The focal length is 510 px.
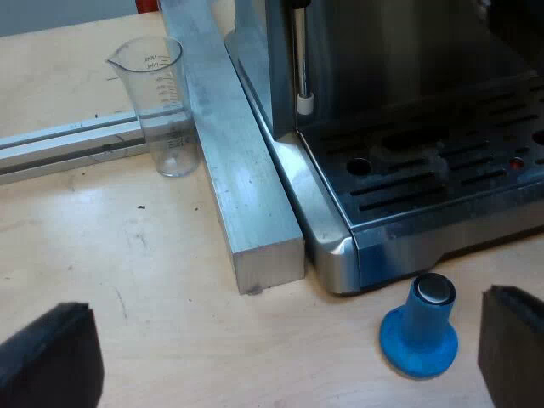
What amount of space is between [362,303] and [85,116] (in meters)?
0.35

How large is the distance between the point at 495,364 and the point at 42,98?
1.843 ft

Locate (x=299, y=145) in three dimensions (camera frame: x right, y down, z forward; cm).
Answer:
(1.7, -5.7, 41.0)

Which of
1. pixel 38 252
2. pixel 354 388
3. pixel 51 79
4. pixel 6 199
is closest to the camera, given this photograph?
pixel 354 388

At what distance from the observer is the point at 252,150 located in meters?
0.41

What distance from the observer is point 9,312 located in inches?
15.09

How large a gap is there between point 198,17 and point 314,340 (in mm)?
381

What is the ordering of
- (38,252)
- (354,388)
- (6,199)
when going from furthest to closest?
(6,199) → (38,252) → (354,388)

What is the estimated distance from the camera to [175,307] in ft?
1.25

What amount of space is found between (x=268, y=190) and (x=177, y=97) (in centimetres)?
11.0

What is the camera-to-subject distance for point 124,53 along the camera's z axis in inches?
16.21

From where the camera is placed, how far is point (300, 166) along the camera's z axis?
1.298 ft

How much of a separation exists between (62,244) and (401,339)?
0.909 feet

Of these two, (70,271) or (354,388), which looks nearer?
(354,388)

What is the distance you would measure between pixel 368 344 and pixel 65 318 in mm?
278

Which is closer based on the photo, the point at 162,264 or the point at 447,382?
the point at 447,382

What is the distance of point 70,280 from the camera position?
0.40 meters

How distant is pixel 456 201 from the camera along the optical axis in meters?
0.36

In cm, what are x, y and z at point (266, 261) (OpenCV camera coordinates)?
(-0.9, 3.1, 36.3)

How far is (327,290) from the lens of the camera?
0.38 m

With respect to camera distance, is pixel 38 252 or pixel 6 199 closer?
pixel 38 252

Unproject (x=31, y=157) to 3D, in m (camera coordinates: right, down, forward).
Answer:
(-0.221, -0.053, 0.464)

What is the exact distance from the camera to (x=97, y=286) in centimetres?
39.5
